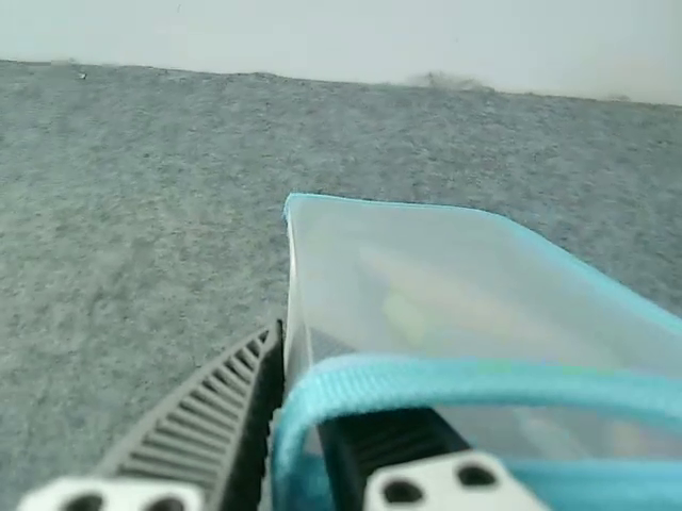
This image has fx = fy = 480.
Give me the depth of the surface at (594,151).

About 33.0 centimeters

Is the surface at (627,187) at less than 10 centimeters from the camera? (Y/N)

N

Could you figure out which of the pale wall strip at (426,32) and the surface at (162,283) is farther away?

The pale wall strip at (426,32)

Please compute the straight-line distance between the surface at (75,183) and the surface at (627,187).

About 34.3 centimeters

